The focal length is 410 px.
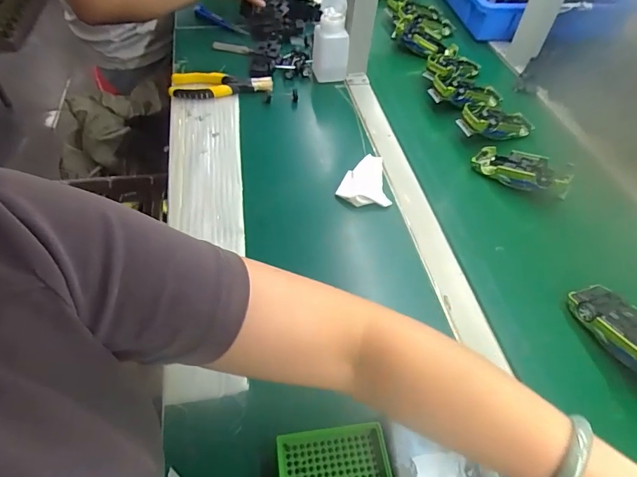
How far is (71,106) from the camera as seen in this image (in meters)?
0.922

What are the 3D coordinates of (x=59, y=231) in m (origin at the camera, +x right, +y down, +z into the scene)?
(-0.124, -0.004, 0.198)

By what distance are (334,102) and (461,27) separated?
41.1cm

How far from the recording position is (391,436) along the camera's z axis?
1.126 ft

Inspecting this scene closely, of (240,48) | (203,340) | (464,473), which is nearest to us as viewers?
(203,340)

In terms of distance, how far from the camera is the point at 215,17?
865mm

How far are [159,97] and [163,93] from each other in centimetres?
2.2

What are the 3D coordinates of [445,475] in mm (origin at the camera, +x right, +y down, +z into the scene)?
(106, 199, 346)

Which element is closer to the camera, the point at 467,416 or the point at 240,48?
the point at 467,416

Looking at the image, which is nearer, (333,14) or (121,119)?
(333,14)

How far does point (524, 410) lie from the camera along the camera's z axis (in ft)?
0.867

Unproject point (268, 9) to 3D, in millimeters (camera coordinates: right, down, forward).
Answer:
(-101, -462, 833)

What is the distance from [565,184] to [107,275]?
563 millimetres

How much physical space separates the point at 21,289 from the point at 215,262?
100mm

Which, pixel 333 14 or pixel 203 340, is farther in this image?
pixel 333 14

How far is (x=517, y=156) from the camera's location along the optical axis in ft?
1.978

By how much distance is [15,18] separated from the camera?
2209 millimetres

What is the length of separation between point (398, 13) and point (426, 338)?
79.0 centimetres

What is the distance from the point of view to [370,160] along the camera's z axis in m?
0.601

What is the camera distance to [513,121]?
67.7 cm

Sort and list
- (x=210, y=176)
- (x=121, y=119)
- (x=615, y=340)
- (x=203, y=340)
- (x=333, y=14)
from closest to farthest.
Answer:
(x=203, y=340), (x=615, y=340), (x=210, y=176), (x=333, y=14), (x=121, y=119)

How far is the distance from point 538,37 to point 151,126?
32.77 inches

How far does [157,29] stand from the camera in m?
1.006
